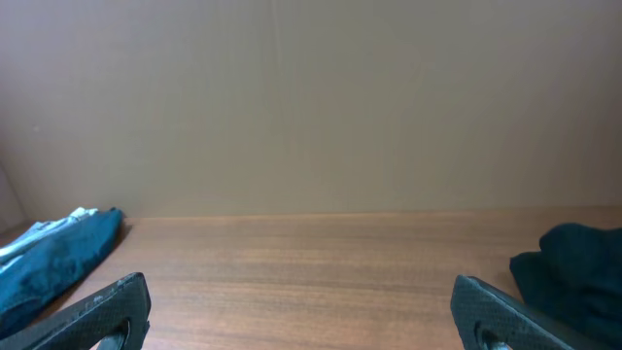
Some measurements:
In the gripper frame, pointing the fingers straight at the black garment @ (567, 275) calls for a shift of 263 millimeters to the right and 155 millimeters down.
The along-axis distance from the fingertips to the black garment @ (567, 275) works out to 177 millimeters.
